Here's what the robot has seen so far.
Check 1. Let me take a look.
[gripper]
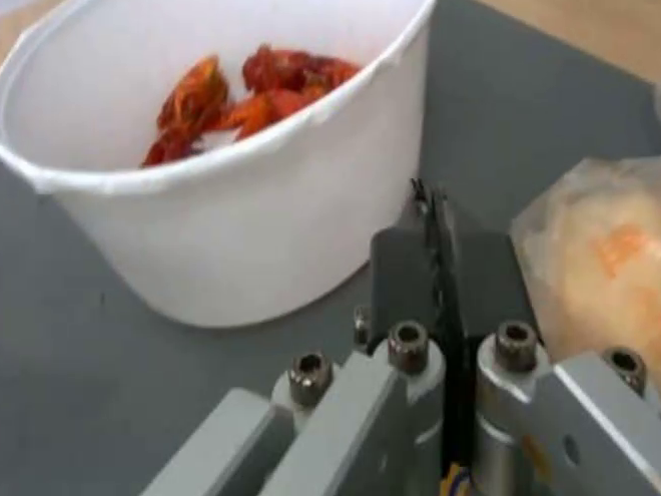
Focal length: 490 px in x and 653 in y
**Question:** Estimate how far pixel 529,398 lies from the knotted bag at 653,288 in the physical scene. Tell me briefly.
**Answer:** Around 10.5 centimeters.

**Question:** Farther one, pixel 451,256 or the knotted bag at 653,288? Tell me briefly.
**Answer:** Probably the knotted bag at 653,288.

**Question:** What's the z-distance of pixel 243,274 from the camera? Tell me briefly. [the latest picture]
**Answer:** 22.8 centimeters from the camera.

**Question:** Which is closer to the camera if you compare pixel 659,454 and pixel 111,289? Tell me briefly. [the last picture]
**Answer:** Going with pixel 659,454.

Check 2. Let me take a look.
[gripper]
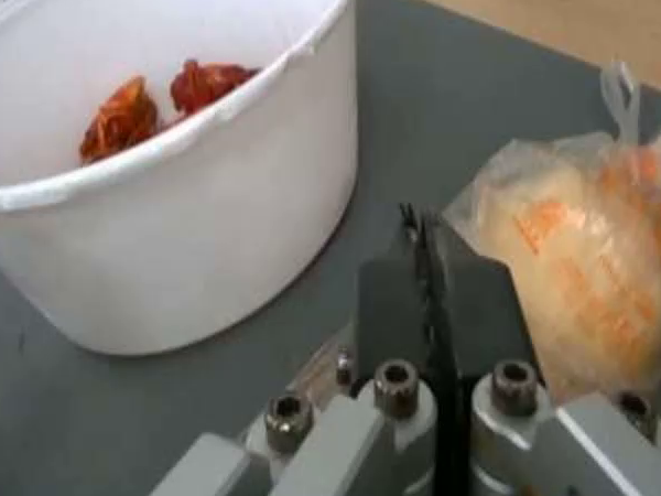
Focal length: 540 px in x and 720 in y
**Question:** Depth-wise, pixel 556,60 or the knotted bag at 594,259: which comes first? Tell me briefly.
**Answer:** The knotted bag at 594,259, by the look of it.

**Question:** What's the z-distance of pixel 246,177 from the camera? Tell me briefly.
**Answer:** It's about 22.4 centimeters away.

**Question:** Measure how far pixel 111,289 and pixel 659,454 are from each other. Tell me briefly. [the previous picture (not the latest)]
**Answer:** The distance is about 28.9 centimeters.

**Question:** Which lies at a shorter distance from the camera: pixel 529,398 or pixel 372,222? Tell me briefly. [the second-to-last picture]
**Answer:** I'd say pixel 529,398.

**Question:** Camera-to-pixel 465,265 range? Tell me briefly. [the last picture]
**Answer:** Pixel 465,265 sits about 11.8 centimeters away.

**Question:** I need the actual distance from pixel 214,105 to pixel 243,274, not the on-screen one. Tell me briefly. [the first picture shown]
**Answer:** About 16.7 centimeters, straight-line.

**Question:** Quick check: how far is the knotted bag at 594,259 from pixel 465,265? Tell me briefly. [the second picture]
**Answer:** I get 7.8 centimeters.

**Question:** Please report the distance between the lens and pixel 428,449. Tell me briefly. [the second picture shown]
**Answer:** 9.0 centimeters, roughly.

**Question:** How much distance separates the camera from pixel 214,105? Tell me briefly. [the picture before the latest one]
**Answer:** Its depth is about 36.4 centimeters.

